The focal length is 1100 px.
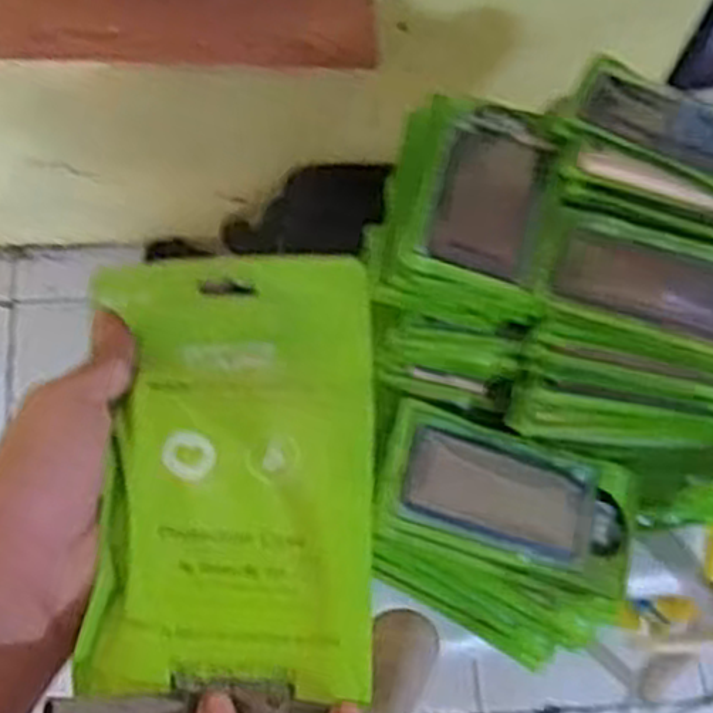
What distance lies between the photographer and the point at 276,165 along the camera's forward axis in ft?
4.642

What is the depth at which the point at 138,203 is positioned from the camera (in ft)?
4.793

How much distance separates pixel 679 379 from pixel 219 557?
54.2 cm

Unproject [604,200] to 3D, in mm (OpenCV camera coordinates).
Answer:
(202, -127, 903)

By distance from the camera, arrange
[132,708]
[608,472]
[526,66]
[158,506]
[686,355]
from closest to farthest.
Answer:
[132,708] < [158,506] < [686,355] < [608,472] < [526,66]

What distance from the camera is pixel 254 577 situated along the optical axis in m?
0.390

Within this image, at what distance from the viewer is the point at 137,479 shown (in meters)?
0.394

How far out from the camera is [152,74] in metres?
1.305

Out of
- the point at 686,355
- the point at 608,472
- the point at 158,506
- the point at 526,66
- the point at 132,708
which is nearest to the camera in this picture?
the point at 132,708

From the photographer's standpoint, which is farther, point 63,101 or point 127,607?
point 63,101

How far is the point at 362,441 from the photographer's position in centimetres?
42.4

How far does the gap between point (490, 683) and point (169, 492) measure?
1.073m

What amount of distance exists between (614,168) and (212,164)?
670 mm

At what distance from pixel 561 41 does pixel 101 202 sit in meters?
0.631

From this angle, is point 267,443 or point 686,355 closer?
point 267,443

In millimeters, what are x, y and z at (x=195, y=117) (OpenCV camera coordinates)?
(-202, -299, 1362)

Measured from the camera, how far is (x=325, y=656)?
1.250 ft

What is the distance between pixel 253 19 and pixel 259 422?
2.498ft

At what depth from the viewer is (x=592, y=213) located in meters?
0.907

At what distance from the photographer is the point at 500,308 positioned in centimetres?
86.7

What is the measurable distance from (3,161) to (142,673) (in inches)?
45.75

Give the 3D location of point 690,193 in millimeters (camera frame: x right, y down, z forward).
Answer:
(266, -130, 884)

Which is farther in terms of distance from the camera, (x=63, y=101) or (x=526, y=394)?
(x=63, y=101)
